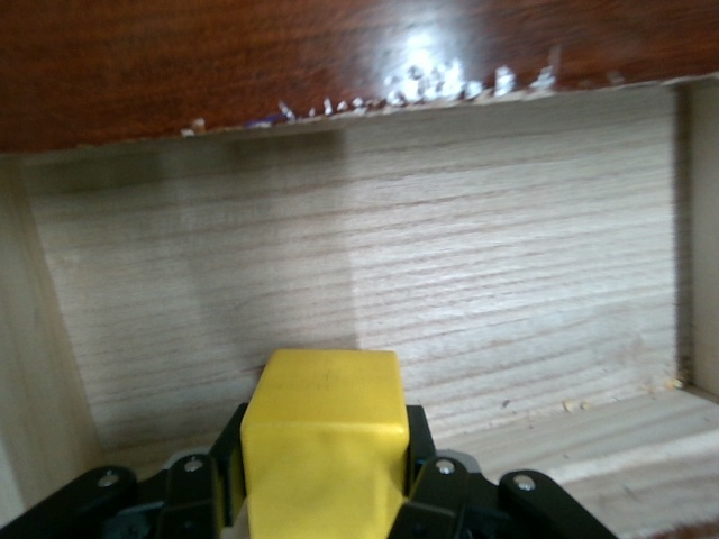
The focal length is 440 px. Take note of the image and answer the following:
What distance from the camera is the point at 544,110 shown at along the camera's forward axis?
0.651 ft

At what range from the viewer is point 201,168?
0.598ft

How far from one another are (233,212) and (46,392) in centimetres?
10.1

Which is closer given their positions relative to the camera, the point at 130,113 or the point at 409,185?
the point at 130,113

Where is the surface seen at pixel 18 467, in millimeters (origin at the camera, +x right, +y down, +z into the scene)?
(-119, 68, 149)

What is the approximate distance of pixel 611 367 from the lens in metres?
0.225

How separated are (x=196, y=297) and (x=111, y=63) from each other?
11.0cm

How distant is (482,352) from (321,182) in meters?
0.112

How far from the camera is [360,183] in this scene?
0.631ft

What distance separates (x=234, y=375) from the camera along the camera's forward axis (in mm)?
198

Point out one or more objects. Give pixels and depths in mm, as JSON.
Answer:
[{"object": "block", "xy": [326, 431], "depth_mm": 130}]

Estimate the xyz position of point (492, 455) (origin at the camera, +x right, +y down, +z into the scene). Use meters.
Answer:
(0.061, 0.087, 0.204)

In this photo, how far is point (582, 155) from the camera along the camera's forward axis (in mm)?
205

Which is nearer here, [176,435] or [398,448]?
[398,448]

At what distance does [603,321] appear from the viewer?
220mm

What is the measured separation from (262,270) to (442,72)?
11.7 cm

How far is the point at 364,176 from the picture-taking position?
0.630ft

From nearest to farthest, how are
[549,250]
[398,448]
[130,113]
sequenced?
[130,113] → [398,448] → [549,250]
